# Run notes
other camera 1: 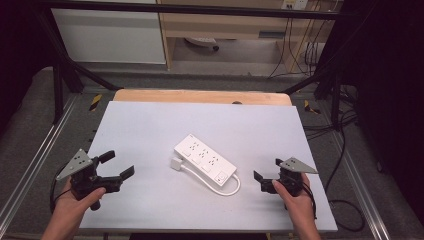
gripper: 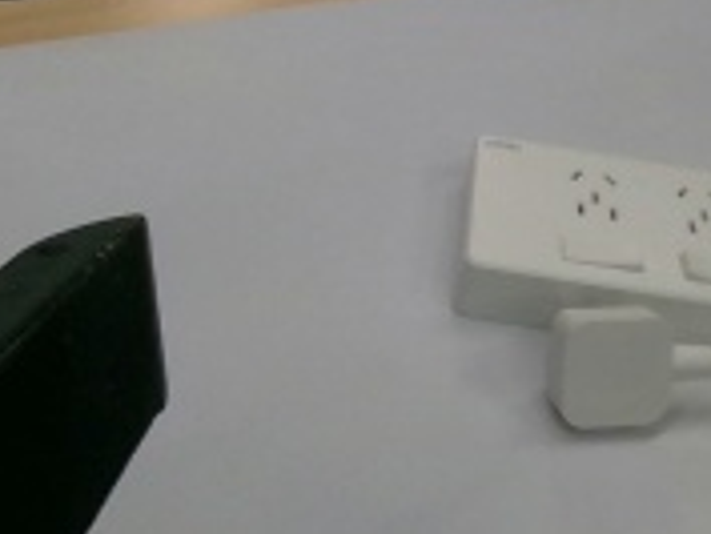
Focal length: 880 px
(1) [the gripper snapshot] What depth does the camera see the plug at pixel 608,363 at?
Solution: 263 millimeters
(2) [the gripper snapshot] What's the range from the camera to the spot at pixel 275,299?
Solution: 309 millimeters
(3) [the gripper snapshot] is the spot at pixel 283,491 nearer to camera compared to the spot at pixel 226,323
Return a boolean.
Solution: true
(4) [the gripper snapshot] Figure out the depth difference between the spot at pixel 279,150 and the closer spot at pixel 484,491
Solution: 126 millimeters
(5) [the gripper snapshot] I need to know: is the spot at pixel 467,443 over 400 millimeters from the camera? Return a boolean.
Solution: false
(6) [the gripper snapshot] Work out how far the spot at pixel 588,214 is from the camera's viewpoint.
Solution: 323 millimeters
